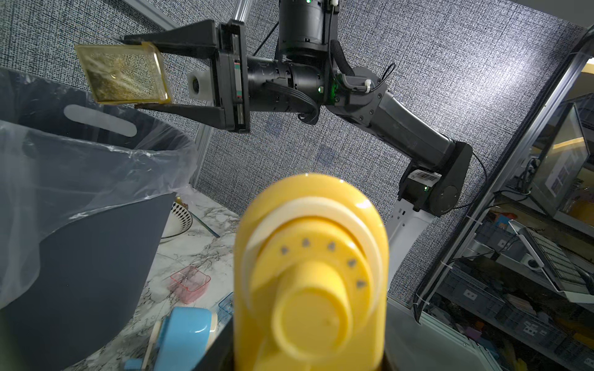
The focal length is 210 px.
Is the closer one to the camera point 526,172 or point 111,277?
point 111,277

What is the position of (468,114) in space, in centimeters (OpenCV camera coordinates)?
(49.5, -21.2, 62.5)

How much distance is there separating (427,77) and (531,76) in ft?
0.86

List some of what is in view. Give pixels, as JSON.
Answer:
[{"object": "yellow transparent tray", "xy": [124, 73]}]

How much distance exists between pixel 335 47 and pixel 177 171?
0.772ft

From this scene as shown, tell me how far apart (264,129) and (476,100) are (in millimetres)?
681

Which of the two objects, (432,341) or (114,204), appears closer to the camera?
(114,204)

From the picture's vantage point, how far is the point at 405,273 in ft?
2.39

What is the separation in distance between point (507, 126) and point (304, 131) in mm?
610

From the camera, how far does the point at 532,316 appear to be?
138.0 cm

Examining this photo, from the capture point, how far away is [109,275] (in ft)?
0.78

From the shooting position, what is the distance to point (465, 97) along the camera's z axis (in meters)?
0.62

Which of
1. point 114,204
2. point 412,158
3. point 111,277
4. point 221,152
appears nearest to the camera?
point 114,204

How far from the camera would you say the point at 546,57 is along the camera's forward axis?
56.3 centimetres

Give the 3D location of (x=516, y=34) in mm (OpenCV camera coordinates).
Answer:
(587, -404, 573)

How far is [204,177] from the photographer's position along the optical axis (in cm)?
86.5

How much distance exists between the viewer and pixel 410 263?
721mm

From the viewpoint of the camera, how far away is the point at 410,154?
1.168 ft
